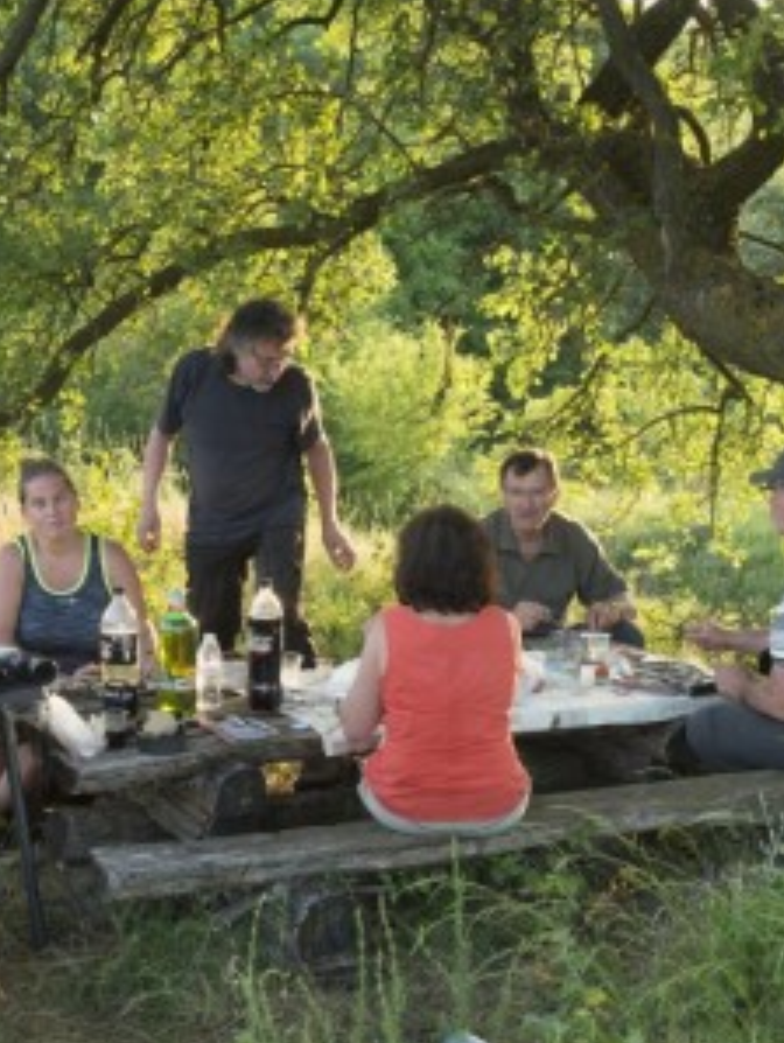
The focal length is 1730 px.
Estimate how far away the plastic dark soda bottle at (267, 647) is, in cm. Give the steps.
Opposite edges: (265, 581), (265, 713)
Actual size ~ 39.0 cm
Apparent size = 713 - 581 = 132 px
Distance from the camera = focal length * actual size / apparent size = 1730 * 39.0 / 132 = 511.1 cm
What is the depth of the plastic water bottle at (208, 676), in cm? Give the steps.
Opposite edges: (210, 632), (210, 717)
Actual size ~ 25.4 cm
Apparent size = 717 - 632 = 85 px
Distance from the camera = focal length * actual size / apparent size = 1730 * 25.4 / 85 = 517.0 cm
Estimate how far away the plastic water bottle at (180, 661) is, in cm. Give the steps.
Opposite edges: (180, 588), (180, 719)
Actual size ~ 38.4 cm
Apparent size = 719 - 588 = 131 px
Distance from the camera = focal length * actual size / apparent size = 1730 * 38.4 / 131 = 507.1 cm
